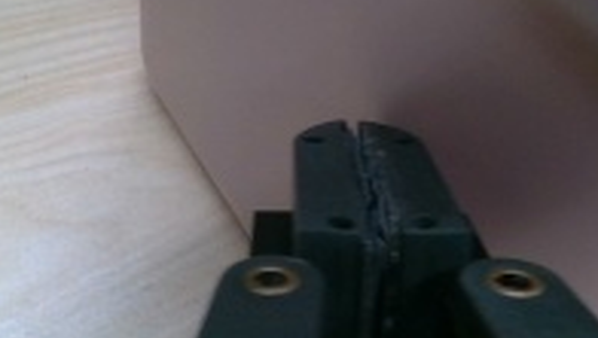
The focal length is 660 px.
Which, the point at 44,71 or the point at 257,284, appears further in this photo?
the point at 44,71

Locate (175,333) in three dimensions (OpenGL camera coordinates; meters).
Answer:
(-0.031, -0.041, -0.166)

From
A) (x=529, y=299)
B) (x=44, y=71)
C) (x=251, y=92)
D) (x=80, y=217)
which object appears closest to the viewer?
(x=529, y=299)

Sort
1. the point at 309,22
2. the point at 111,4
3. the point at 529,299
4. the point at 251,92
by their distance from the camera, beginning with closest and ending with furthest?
the point at 529,299, the point at 309,22, the point at 251,92, the point at 111,4

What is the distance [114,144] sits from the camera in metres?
0.19

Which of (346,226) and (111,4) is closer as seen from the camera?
(346,226)

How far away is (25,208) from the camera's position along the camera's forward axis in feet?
0.58

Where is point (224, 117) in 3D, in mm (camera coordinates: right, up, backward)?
(-19, 13, -167)

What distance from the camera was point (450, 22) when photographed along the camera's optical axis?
82mm

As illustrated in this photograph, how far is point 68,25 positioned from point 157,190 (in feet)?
0.23

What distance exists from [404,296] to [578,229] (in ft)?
0.08

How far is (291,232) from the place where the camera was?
3.56 inches

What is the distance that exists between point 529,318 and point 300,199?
3.2 centimetres

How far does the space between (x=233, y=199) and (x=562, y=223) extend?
0.11 metres

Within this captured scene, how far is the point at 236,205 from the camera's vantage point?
0.18 m

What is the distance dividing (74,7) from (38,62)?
0.03 meters

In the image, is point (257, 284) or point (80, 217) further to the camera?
point (80, 217)

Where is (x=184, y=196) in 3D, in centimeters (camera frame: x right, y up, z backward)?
(-3.2, -0.8, -18.9)

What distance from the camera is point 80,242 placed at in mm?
175

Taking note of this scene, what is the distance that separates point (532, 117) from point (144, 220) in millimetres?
126

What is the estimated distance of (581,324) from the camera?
0.07 m

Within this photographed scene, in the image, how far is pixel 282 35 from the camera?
0.389 feet

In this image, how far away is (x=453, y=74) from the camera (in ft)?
0.28
